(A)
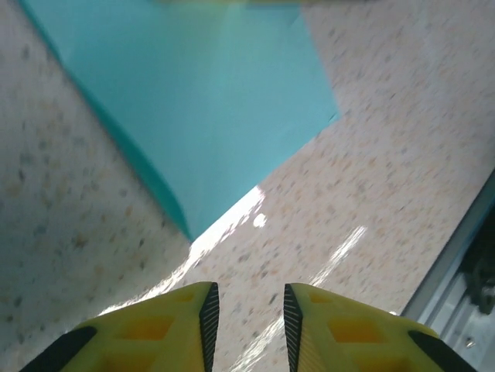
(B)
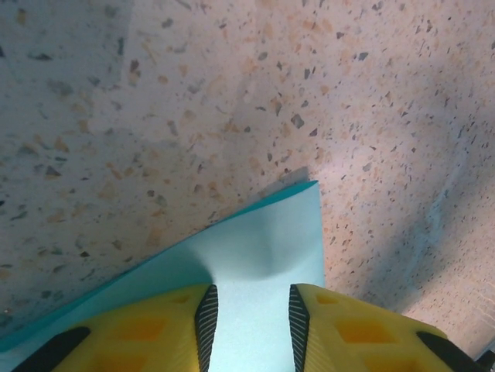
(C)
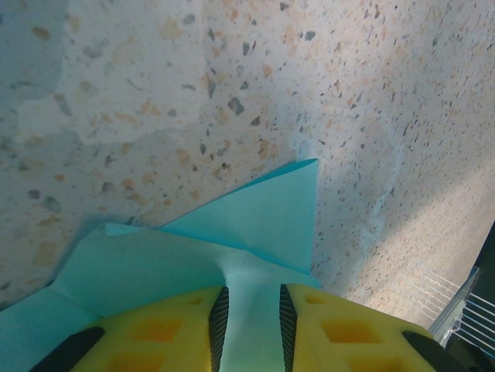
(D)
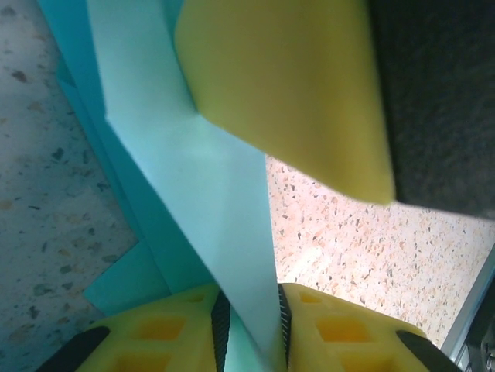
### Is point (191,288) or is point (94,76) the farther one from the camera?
Point (191,288).

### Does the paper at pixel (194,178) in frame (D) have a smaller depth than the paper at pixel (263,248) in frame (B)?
Yep.

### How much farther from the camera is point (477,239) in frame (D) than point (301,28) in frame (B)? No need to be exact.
7 inches.

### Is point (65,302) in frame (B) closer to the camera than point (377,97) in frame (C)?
Yep.

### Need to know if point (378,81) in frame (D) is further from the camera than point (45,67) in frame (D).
Nope.

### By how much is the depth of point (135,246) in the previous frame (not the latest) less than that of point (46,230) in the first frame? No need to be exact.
1 inch.

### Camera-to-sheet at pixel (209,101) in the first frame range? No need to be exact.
5 inches.

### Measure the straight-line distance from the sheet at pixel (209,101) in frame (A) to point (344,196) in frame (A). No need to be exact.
4 inches.

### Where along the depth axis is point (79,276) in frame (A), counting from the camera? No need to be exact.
4 inches.

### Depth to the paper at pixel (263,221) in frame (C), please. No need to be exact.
4 inches.

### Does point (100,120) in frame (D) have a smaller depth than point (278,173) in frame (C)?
Yep.

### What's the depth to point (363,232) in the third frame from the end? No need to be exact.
5 inches.

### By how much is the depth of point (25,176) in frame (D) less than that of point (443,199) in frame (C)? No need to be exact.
6 inches.

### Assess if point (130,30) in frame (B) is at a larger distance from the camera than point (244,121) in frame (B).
Nope.

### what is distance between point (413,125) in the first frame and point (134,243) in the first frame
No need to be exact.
7 inches.

